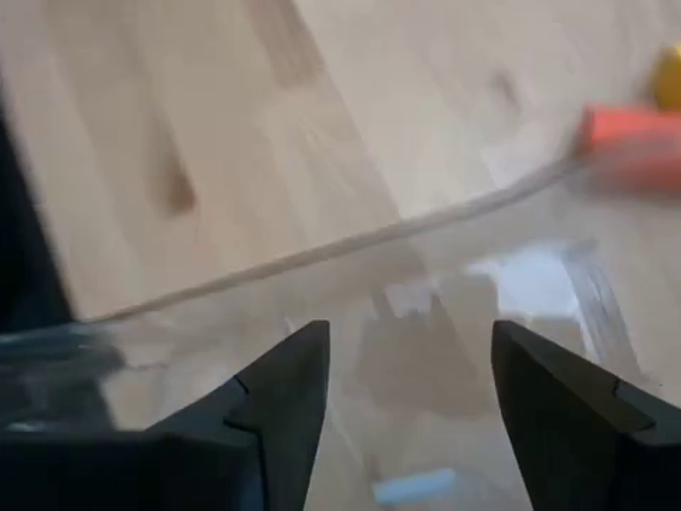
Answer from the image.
Answer this for the image: the spot at pixel (x=668, y=165) closer to the camera than the spot at pixel (x=278, y=263)? Write 1 for yes and 0 for no.
1
Which is nearest the camera out of the spot at pixel (x=102, y=324) and the spot at pixel (x=124, y=479)?
the spot at pixel (x=124, y=479)
Can you tell me which is farther away, the spot at pixel (x=119, y=122) or the spot at pixel (x=531, y=203)?
the spot at pixel (x=119, y=122)
If I drew a straight line from the spot at pixel (x=119, y=122) to the spot at pixel (x=668, y=165), how long would it be?
27.9 cm
Is the spot at pixel (x=197, y=51) less than 37 cm out from the lens? Write 1 for yes and 0 for no.
1
